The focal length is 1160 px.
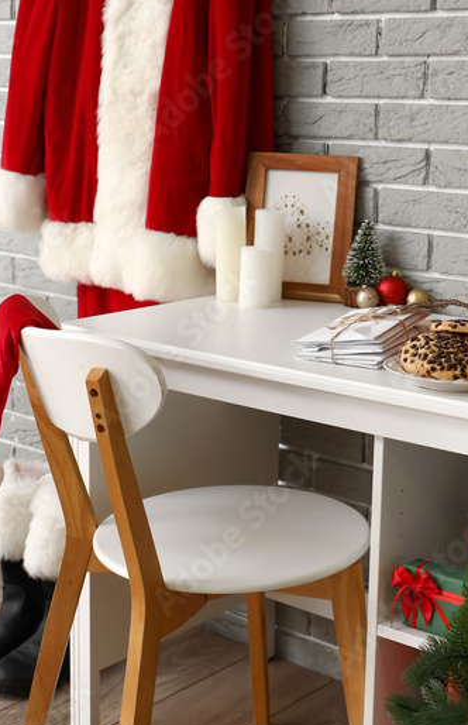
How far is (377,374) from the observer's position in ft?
5.64

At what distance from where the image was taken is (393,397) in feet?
5.35

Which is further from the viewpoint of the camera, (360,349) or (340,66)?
(340,66)

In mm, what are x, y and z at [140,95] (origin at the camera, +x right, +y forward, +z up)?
(-191, 2382, 545)

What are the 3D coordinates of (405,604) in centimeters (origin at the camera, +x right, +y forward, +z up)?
(26, 178, -37)

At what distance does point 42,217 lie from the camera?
8.77ft

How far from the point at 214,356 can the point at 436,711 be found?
66 cm

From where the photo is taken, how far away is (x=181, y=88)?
7.62ft

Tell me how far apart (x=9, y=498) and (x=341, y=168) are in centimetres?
97

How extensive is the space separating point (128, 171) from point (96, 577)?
838mm

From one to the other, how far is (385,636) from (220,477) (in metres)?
0.61

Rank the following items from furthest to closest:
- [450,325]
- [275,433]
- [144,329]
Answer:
1. [275,433]
2. [144,329]
3. [450,325]

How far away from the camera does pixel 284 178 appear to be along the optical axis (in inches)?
91.0

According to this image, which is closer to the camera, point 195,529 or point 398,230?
point 195,529

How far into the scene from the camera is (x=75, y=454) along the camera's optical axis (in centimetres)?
205

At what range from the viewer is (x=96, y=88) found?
2490 mm

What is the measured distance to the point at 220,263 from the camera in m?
2.26

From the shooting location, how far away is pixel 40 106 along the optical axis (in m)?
2.60

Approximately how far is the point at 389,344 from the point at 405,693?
574 mm

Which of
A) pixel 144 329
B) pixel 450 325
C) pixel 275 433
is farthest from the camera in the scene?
pixel 275 433

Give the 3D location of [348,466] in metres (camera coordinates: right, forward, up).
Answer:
(0.24, 2.37, -0.21)

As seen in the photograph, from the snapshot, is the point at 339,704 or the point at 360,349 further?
the point at 339,704

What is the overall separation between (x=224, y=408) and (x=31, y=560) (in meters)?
0.50
